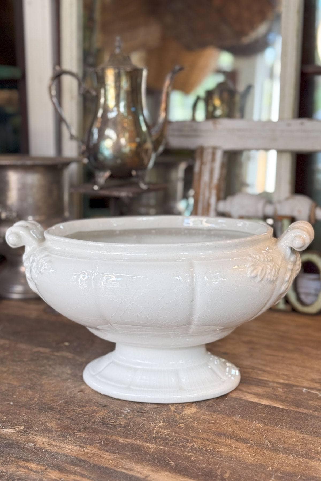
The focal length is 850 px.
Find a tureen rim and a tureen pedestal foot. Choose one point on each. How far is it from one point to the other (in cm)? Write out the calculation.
Tureen rim: pixel (161, 221), depth ≈ 107.3 cm
Tureen pedestal foot: pixel (161, 375), depth ≈ 94.5 cm
Gap in the image plane ≈ 17.4 cm
Depth gap = 107.3 - 94.5 = 12.8 cm
Total distance = √(gap in the image plane² + depth gap²) = √(17.4² + 12.8²) = 21.6 cm
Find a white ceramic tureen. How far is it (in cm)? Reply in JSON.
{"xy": [160, 293], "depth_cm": 87.5}
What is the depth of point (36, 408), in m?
0.928
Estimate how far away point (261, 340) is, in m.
1.122
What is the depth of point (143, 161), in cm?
125.4
